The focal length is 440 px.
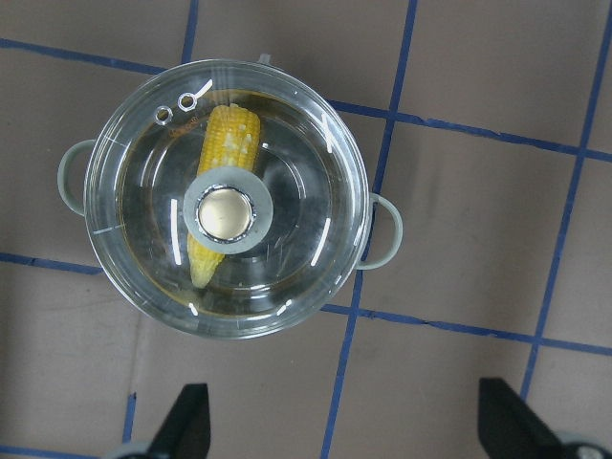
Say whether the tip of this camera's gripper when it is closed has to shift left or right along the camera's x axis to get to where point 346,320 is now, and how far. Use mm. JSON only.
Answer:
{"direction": "right", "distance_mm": 35}

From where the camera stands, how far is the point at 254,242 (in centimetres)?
35.7

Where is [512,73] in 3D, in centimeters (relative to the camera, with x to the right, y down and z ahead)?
(23.7, -18.2, 51.7)

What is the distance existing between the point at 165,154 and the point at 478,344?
427 millimetres

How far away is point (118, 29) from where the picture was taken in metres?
0.488

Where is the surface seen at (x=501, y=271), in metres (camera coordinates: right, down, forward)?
(0.236, 0.051, 0.544)

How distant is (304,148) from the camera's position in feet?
1.424

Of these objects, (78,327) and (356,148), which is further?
(78,327)

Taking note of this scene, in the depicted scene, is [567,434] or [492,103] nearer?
[492,103]

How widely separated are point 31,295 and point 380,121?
45.4 centimetres

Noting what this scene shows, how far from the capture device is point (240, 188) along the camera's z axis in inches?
13.21

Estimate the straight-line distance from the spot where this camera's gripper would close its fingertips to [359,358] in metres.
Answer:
0.402

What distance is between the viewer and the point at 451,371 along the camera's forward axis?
554 millimetres

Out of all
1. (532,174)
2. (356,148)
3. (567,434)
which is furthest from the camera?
(567,434)

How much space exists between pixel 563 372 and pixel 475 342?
124mm

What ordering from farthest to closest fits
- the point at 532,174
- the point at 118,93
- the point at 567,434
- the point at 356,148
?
the point at 567,434, the point at 532,174, the point at 118,93, the point at 356,148

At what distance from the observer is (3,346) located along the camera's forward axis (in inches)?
20.57

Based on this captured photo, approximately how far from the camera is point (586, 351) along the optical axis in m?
0.561

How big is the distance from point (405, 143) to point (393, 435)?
1.188ft

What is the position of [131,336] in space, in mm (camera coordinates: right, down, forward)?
(-210, 127, 529)

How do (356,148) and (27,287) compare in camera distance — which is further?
(27,287)

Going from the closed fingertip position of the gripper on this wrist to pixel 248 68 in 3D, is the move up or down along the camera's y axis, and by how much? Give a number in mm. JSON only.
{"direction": "up", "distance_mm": 193}

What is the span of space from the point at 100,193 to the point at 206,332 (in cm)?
15.1

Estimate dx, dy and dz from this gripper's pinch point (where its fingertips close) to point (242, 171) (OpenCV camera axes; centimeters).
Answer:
(-6.3, -10.3, 18.6)

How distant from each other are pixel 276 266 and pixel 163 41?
0.280 metres

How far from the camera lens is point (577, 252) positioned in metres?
0.546

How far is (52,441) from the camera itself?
0.538 meters
